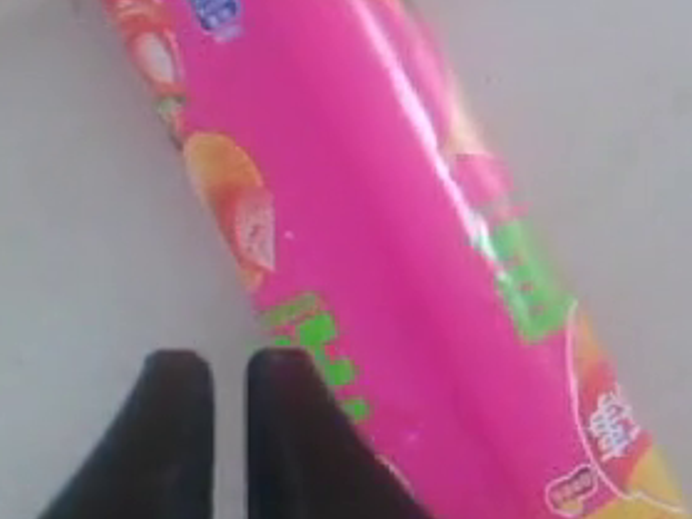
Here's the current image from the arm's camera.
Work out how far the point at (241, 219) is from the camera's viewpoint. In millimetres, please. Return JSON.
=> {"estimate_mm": 267}
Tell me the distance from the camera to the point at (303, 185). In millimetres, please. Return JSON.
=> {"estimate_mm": 257}
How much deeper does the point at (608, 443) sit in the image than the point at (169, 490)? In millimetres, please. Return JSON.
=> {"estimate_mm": 163}
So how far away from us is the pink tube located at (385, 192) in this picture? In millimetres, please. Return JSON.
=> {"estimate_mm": 254}
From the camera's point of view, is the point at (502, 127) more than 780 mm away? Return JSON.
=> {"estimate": false}
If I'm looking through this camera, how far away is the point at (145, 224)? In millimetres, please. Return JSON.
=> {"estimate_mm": 339}
